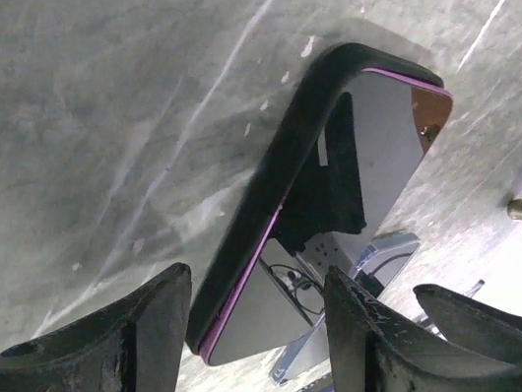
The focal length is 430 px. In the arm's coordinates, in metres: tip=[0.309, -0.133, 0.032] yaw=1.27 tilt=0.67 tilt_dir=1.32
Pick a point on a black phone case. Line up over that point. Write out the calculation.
Black phone case: pixel (346, 59)
Where the gripper would land: (218, 230)
Error right in the picture ~ 0.046 m
Error up in the picture ~ 0.059 m
Picture right, in the arm's axes = (cos(yaw), sin(yaw)) = (cos(1.27), sin(1.27)) = (0.296, 0.955)
Picture up, in the arm's axes = (-sin(yaw), cos(yaw)) = (-0.955, 0.296)
Move = error right * picture right + error up * picture up = 0.046 * (0.296, 0.955) + 0.059 * (-0.955, 0.296) = (-0.043, 0.061) m
New position = tip + move = (0.309, -0.133) + (-0.043, 0.061) = (0.266, -0.072) m
Distance to move = sqrt((-0.043)**2 + 0.061**2) = 0.075 m
Lined up already (within 0.02 m)? 0.075 >= 0.02, so no
